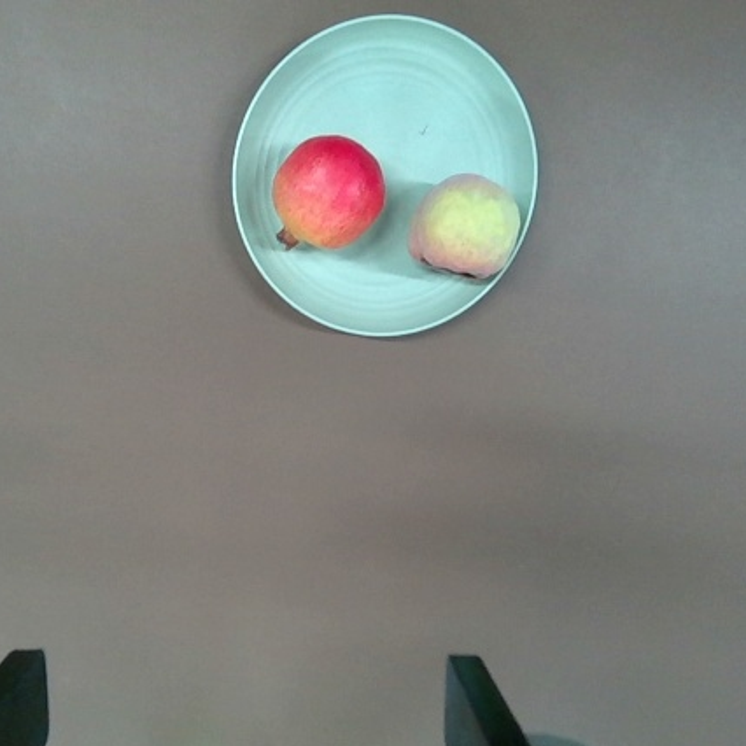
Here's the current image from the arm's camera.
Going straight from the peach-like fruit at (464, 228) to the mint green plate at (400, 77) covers 13.4 cm.
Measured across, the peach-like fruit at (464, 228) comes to 7.3 cm.
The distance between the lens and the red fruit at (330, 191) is 45.5 cm.
